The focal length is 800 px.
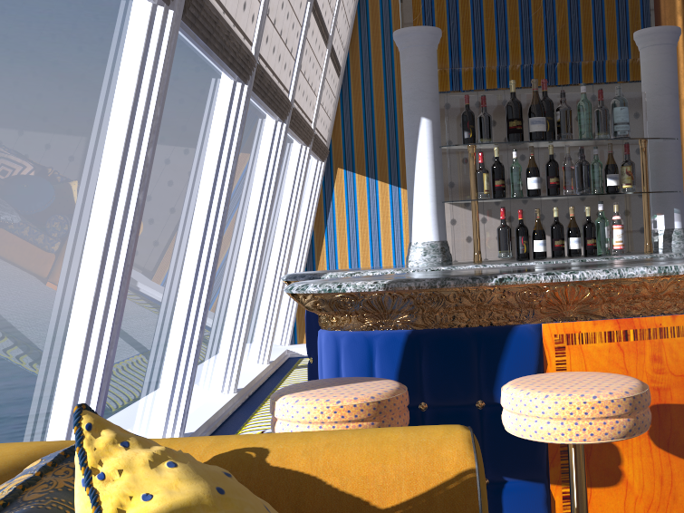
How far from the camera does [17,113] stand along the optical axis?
861 inches

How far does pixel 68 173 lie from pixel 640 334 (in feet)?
71.4

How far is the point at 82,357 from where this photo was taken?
3256 mm

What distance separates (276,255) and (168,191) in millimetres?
16743

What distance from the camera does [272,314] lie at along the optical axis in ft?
25.5

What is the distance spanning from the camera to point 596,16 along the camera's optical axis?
8.83m

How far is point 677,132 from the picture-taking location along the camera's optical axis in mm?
3946

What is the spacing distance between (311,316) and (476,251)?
2.75 ft

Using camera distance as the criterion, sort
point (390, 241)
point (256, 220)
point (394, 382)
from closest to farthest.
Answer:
point (394, 382), point (256, 220), point (390, 241)

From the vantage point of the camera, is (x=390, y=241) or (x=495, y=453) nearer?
(x=495, y=453)

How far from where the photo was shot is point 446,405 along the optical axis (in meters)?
2.55

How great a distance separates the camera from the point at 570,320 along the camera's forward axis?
254 cm

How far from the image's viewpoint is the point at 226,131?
471 cm

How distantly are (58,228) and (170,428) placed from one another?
18.7 metres

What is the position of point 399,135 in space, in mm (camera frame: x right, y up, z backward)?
(664, 1383, -9153)

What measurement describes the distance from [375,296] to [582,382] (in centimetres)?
72

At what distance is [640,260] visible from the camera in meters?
3.00

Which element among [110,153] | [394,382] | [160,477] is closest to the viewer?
[160,477]

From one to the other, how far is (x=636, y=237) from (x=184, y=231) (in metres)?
20.9

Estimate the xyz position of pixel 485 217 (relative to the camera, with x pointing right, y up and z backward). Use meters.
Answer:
(0.70, 0.19, -3.87)

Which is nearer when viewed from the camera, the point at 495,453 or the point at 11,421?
the point at 495,453

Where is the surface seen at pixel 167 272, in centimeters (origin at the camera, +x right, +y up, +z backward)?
(-507, -46, -2376)

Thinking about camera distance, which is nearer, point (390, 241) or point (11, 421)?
point (390, 241)
